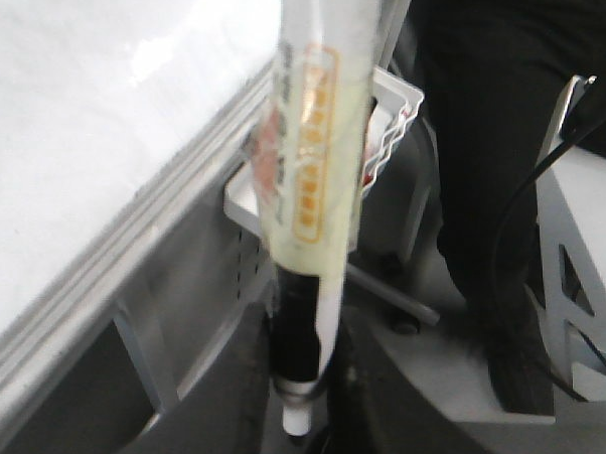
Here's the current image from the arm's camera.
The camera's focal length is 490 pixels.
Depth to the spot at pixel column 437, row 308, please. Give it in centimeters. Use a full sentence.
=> The spot at pixel column 437, row 308 is at a depth of 112.8cm.
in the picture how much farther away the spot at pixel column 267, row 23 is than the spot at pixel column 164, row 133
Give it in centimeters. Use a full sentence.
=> The front-to-back separation from the spot at pixel column 164, row 133 back to the spot at pixel column 267, row 23 is 3.9cm.
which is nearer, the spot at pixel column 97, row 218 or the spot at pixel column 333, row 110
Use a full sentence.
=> The nearer to the camera, of the spot at pixel column 97, row 218 and the spot at pixel column 333, row 110, is the spot at pixel column 333, row 110.
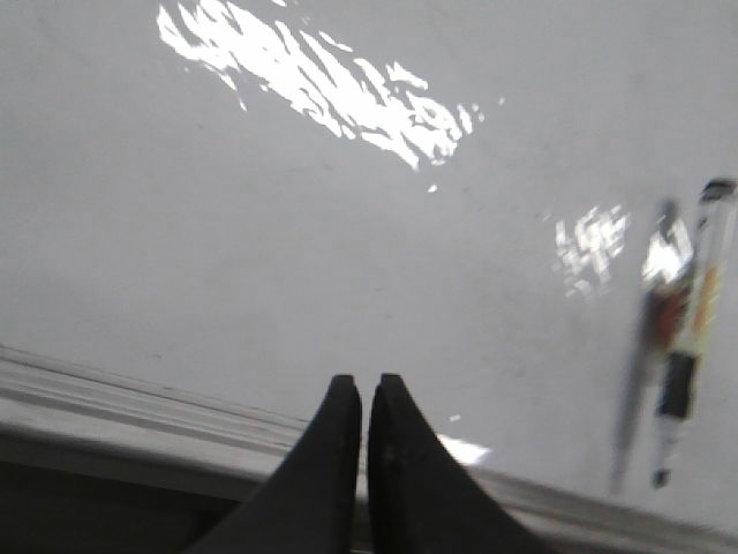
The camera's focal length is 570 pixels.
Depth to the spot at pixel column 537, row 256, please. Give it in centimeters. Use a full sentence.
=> The spot at pixel column 537, row 256 is at a depth of 22.7cm.
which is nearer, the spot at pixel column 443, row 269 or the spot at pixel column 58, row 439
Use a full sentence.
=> The nearer to the camera, of the spot at pixel column 443, row 269 and the spot at pixel column 58, row 439, is the spot at pixel column 58, row 439.
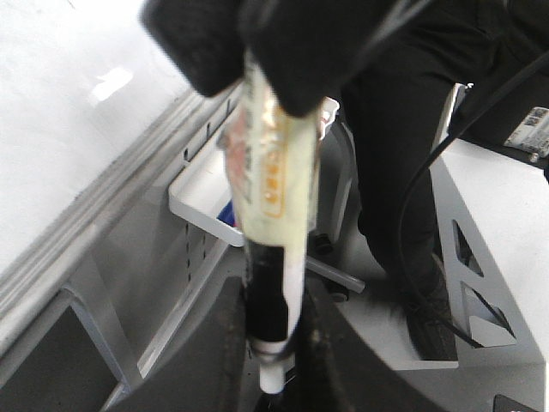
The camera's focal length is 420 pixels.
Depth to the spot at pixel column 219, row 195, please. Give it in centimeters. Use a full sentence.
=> The spot at pixel column 219, row 195 is at a depth of 40.5cm.
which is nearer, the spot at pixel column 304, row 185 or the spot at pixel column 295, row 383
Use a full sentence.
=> The nearer to the camera, of the spot at pixel column 304, row 185 and the spot at pixel column 295, row 383, is the spot at pixel column 304, row 185.
